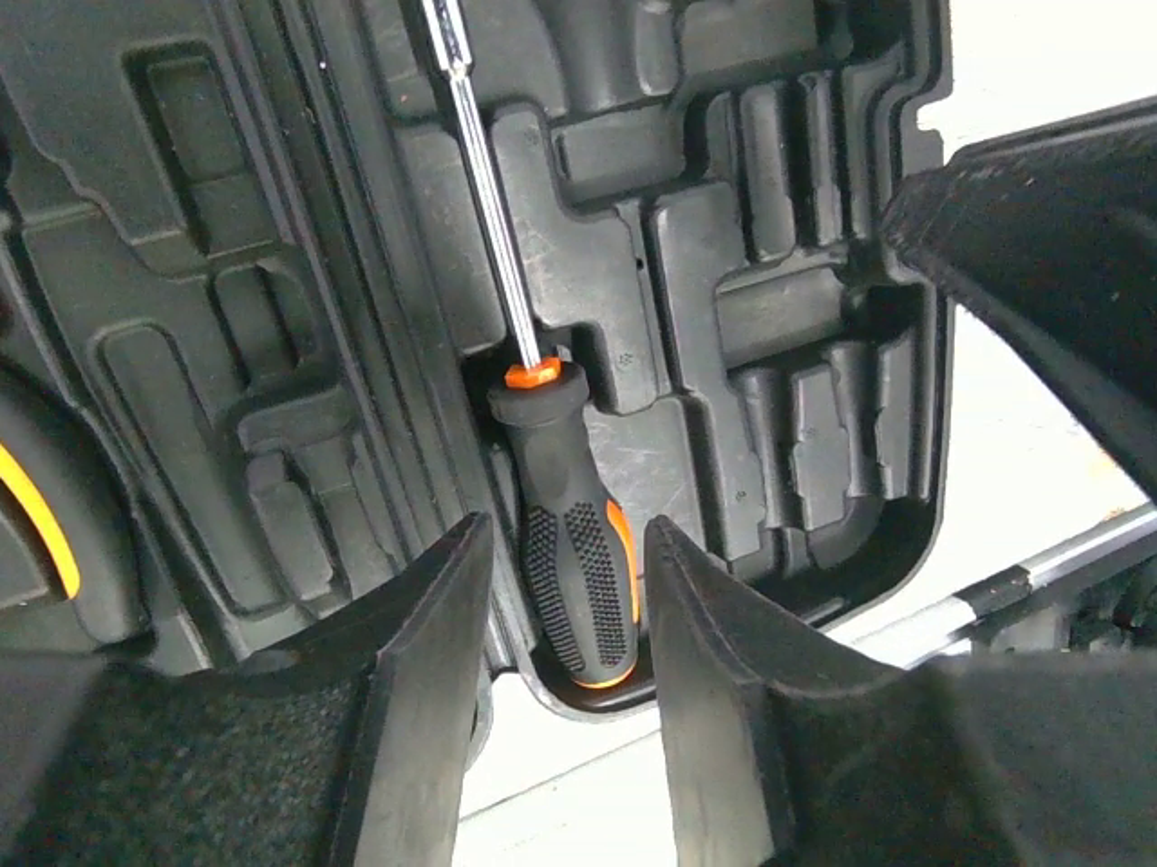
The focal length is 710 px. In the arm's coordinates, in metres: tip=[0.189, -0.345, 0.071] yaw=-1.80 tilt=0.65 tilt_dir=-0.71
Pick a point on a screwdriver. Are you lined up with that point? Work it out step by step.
Screwdriver: at (575, 531)
Going straight down, the gripper lands at: (525, 480)
Offset right in the image ≈ 0.011 m
Offset up in the image ≈ -0.014 m
Image right, in the arm's axes = (cos(yaw), sin(yaw)) = (cos(-1.80), sin(-1.80)) = (-0.227, -0.974)
Image up, in the arm's axes = (-sin(yaw), cos(yaw)) = (0.974, -0.227)
Move = offset right · image right + offset up · image up = 0.011 · (-0.227, -0.974) + (-0.014) · (0.974, -0.227) = (-0.016, -0.008) m
Goal = tip + move = (0.189, -0.345) + (-0.016, -0.008) = (0.173, -0.353) m
Distance to move = √((-0.016)² + (-0.008)²) = 0.018 m
Lined up (within 0.02 m)? 0.018 < 0.02, so yes
